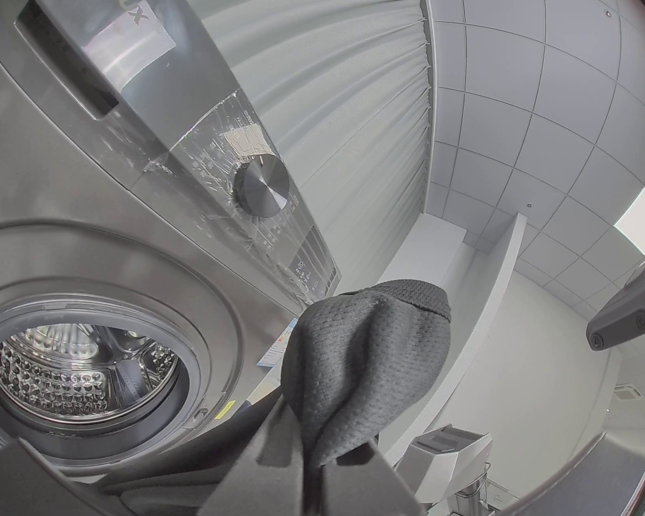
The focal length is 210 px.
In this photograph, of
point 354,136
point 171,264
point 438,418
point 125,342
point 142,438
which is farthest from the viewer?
point 438,418

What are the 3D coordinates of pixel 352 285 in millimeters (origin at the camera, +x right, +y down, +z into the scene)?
(279, 257, 1963)

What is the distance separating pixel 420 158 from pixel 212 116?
2420 millimetres

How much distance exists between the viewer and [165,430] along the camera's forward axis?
8.72 inches

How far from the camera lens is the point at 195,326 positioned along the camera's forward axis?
21.2 cm

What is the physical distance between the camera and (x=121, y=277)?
0.13m

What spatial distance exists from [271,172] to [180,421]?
0.39m

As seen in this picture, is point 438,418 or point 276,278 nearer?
point 276,278

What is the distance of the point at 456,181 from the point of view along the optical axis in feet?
7.29

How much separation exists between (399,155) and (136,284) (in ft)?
6.11

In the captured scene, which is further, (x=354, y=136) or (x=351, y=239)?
(x=351, y=239)

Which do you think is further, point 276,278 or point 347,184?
point 347,184

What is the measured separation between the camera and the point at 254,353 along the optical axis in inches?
12.19

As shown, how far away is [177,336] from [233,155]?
19.2 cm

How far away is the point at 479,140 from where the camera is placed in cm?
165.0

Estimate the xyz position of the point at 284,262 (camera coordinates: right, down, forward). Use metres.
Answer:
(-0.048, 0.005, 0.260)

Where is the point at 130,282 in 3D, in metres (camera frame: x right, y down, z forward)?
(-0.165, 0.018, 0.140)

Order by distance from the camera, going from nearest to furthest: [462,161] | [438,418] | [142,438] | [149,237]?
1. [149,237]
2. [142,438]
3. [438,418]
4. [462,161]

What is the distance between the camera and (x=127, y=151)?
9.8cm

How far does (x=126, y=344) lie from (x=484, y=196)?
3073mm

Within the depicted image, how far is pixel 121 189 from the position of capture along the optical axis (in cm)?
10.5

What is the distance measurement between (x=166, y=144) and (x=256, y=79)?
680 millimetres

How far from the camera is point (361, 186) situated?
1.34 metres
